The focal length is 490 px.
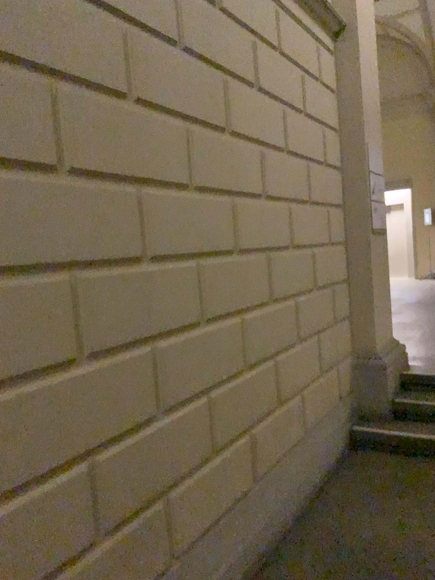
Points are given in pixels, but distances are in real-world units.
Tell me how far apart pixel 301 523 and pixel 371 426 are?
1.24 meters

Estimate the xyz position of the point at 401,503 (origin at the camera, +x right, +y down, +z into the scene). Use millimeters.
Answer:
(1041, 1238, 2740)

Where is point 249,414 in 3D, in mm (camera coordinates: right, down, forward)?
(156, 624, 2314)

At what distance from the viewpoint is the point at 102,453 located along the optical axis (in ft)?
4.85

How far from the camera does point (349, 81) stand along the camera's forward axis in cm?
373

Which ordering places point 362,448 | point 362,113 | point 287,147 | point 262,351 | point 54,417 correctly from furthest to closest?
point 362,113
point 362,448
point 287,147
point 262,351
point 54,417

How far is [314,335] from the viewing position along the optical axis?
10.1 feet

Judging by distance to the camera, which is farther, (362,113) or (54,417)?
(362,113)

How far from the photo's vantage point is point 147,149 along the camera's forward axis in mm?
1725

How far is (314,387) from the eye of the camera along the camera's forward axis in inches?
120

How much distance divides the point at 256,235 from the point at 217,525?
52.5 inches

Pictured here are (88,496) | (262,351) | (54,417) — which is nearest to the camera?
(54,417)

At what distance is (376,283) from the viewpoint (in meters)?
3.85

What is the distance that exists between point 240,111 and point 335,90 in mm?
1584

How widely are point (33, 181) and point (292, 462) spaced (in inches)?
82.8

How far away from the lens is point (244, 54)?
239cm

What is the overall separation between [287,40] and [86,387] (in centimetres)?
240

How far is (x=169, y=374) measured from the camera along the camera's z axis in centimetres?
180

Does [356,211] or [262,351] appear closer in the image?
[262,351]

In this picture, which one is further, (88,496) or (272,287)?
(272,287)

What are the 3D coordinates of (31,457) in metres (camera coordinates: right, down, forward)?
(-0.48, 0.46, 1.27)

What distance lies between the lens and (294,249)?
2.86 m

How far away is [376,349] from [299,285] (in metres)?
1.37
